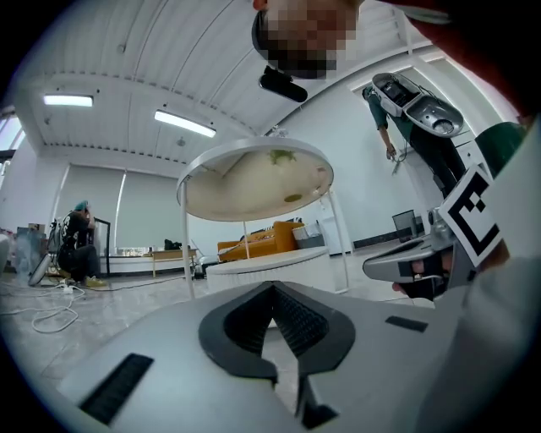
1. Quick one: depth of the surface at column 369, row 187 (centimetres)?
Close to 135.3 cm.
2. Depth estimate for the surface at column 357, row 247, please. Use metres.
1.410 m from the camera.
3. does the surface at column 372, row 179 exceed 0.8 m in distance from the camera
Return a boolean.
True
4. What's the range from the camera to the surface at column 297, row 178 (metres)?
The camera is 0.372 m from the surface at column 297, row 178.
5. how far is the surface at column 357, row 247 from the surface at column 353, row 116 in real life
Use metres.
Roughly 1.915 m in a straight line.
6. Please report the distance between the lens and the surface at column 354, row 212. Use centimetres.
About 147.5 cm from the camera.
